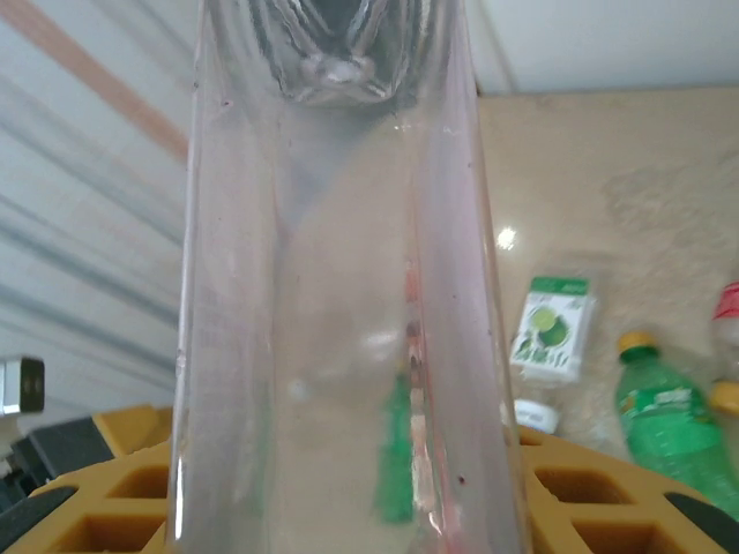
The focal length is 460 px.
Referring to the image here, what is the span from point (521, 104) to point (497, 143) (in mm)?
72

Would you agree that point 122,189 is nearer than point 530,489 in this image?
No

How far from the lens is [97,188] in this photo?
61.8 centimetres

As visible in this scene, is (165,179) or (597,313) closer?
(597,313)

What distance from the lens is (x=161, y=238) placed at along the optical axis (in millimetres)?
693

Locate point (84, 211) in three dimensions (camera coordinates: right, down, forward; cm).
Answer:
(-38.4, -8.5, 61.4)

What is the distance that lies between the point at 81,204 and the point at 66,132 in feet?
0.309

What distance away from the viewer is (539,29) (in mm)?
576

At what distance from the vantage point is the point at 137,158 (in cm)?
64.3

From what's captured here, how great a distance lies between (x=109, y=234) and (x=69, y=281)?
81 mm

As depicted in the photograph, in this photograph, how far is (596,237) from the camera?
0.479 metres

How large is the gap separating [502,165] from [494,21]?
7.63 inches

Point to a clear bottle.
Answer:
(335, 300)

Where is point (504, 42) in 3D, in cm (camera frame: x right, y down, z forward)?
(19.0, -32.1, 62.4)

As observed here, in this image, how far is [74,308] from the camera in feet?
2.084

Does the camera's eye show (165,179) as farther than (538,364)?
Yes

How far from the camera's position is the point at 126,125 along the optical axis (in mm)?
622

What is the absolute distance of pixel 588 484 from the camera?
0.071 m
